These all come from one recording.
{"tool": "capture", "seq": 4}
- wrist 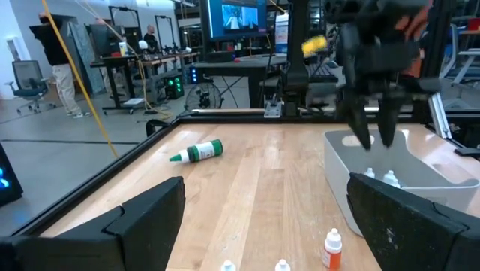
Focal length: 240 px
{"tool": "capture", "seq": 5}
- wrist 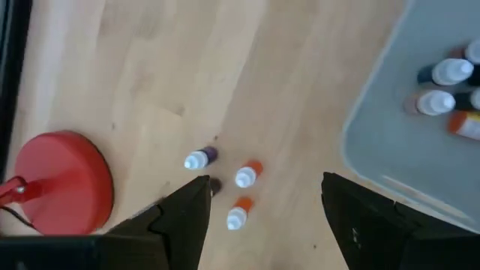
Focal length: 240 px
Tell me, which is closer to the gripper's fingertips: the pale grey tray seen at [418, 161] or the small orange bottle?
the small orange bottle
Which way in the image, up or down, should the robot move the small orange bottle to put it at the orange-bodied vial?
up
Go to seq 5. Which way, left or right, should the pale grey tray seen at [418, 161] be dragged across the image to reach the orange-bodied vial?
left
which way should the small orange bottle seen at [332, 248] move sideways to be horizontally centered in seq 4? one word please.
left
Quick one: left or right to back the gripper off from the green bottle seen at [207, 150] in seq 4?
right
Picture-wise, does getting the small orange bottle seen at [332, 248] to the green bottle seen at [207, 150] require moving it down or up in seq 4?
up
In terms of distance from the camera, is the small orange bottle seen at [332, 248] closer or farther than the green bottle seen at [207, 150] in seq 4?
closer
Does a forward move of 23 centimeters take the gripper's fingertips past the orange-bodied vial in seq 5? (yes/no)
yes
